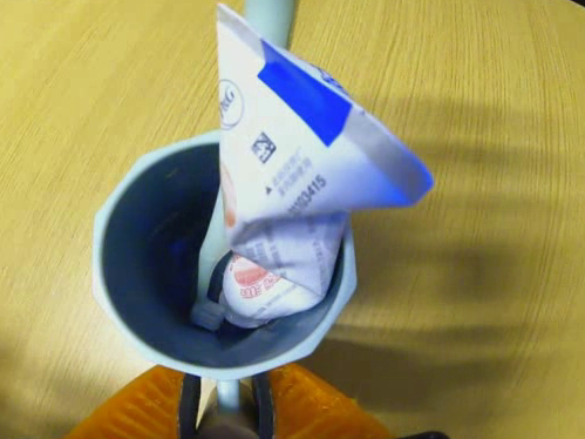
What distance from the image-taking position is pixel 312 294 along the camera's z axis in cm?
10.2

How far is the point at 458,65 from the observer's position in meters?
0.245

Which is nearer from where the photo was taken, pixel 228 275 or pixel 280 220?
pixel 280 220

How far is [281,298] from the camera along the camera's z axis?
0.348 ft

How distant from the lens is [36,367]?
196 mm

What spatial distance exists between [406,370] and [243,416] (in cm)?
12.3

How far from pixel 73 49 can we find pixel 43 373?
1.018 ft

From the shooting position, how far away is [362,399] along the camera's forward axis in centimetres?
19.1

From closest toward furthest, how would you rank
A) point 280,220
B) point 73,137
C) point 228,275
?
1. point 280,220
2. point 228,275
3. point 73,137

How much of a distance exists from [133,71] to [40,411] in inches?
11.95

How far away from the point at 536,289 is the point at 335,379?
0.139 metres

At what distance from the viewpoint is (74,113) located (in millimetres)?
245

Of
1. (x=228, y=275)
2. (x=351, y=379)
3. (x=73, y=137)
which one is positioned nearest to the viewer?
(x=228, y=275)

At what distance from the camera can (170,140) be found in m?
0.235

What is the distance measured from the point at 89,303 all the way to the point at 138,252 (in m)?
0.120

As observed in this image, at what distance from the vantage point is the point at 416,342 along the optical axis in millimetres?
198

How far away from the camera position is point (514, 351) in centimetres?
19.1

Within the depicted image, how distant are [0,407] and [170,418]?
22.6 centimetres

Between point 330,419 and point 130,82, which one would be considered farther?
point 130,82

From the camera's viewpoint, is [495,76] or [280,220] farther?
[495,76]

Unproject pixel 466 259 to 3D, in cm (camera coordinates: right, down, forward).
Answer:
(10.5, 2.9, 20.9)

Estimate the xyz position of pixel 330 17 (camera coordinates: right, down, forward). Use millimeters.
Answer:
(38, -182, 263)

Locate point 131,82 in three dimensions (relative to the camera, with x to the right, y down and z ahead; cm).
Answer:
(-12.0, -11.8, 25.0)
